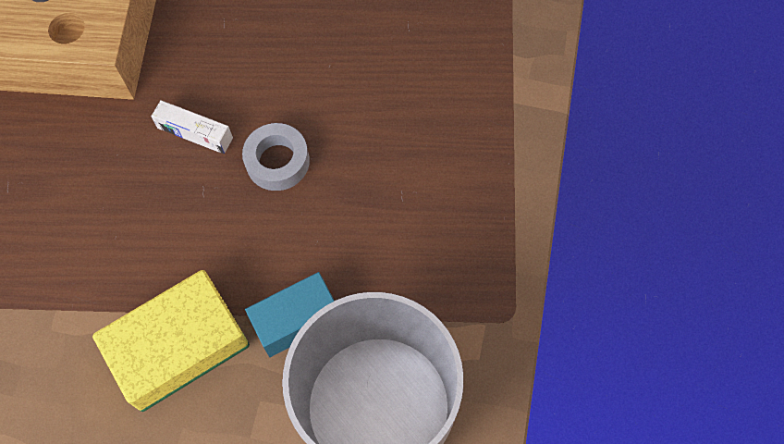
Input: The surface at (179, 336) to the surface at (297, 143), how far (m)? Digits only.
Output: 0.190
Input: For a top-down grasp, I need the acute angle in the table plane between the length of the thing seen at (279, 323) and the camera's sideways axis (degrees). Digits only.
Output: 28
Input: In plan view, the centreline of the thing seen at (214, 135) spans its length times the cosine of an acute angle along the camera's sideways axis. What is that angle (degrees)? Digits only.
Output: 23
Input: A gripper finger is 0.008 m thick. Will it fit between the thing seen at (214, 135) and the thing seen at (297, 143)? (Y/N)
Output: Y.
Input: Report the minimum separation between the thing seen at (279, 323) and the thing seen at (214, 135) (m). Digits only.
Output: 0.147
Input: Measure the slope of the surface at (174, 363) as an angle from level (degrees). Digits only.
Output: 0
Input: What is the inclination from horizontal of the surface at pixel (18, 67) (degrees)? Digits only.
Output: 90
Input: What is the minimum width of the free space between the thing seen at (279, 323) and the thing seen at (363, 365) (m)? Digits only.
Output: 0.016
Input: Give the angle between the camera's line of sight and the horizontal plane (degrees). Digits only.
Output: 68
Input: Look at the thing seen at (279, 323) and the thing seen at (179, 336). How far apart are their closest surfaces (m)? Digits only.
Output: 0.009
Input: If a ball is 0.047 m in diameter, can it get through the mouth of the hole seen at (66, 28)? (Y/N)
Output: N.
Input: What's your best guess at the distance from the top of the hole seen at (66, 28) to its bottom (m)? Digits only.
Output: 0.017
